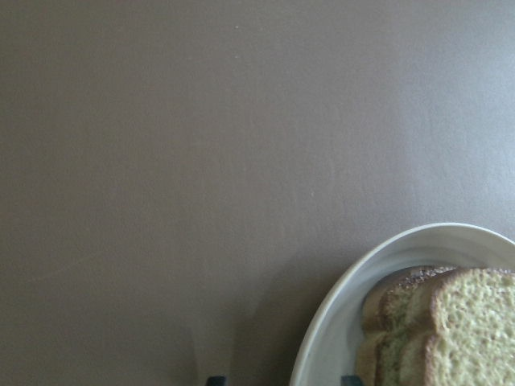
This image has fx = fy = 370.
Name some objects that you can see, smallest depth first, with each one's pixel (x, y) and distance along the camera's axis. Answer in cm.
1. bread slice: [461, 322]; 15.9 cm
2. white bowl: [327, 352]; 17.4 cm
3. bread slice: [385, 307]; 17.7 cm

